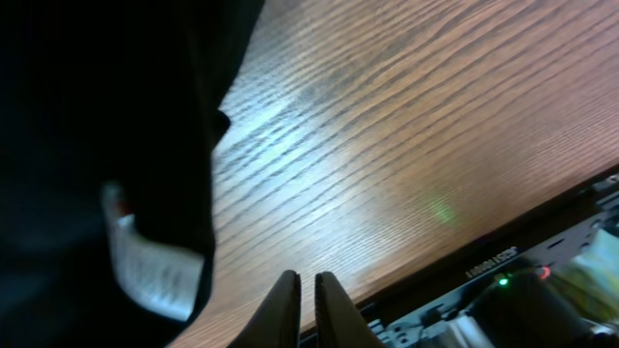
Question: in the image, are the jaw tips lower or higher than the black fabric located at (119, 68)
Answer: Lower.

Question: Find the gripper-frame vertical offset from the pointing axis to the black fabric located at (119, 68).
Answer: Up by 2.4 inches.

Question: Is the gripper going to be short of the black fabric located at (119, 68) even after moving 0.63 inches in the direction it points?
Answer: Yes.

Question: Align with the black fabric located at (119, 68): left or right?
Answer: left

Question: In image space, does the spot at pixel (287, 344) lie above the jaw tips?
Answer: No.

